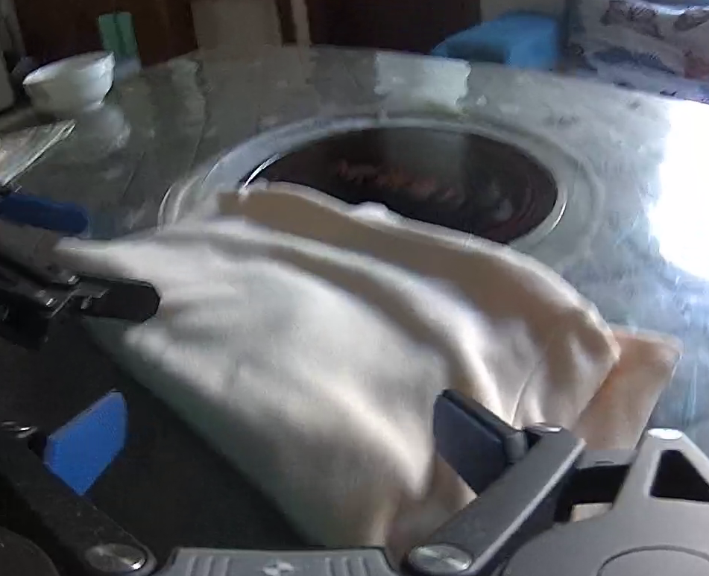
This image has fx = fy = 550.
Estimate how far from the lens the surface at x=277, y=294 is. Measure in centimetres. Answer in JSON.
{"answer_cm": 24.4}

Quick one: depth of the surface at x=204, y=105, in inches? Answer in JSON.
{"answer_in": 23.0}

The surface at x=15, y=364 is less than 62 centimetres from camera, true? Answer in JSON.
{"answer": true}

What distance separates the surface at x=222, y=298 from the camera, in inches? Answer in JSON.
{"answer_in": 9.6}

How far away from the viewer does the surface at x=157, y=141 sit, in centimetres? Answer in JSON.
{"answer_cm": 50.7}

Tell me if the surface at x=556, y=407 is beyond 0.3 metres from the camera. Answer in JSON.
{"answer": false}

